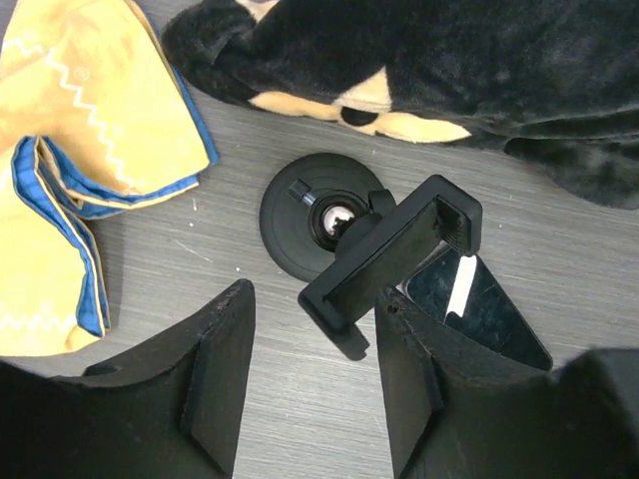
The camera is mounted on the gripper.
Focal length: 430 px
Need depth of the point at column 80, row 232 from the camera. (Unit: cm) 34.4
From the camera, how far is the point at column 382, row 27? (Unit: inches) 9.3
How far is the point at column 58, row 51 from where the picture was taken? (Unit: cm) 32.3
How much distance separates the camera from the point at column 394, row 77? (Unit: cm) 25.5
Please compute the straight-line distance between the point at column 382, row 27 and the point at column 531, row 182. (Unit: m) 0.220
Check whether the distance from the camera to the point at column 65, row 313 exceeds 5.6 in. Yes.
